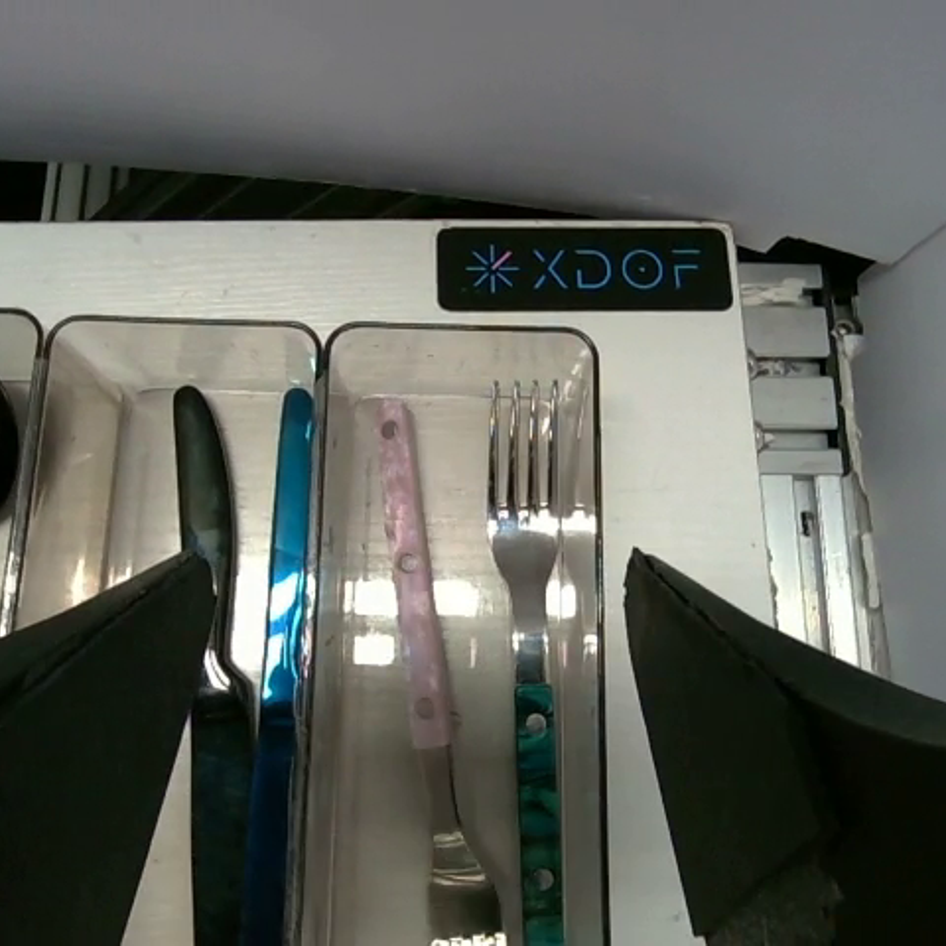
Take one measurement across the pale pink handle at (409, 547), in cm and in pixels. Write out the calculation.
Real size ≈ 11.8 cm
Edges: (391, 402), (435, 748)
Apparent size = √((435 − 391)² + (748 − 402)²) = 349 px
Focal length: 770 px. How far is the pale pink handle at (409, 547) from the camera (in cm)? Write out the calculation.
Depth = focal length × real size ÷ apparent size = 770 × 11.8 ÷ 349 = 26.0 cm
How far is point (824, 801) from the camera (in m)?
0.071
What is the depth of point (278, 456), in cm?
26.9
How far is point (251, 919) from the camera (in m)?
0.231
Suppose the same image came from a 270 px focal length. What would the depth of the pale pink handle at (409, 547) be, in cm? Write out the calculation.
Depth = focal length × real size ÷ apparent size = 270 × 11.8 ÷ 349 = 9.1 cm
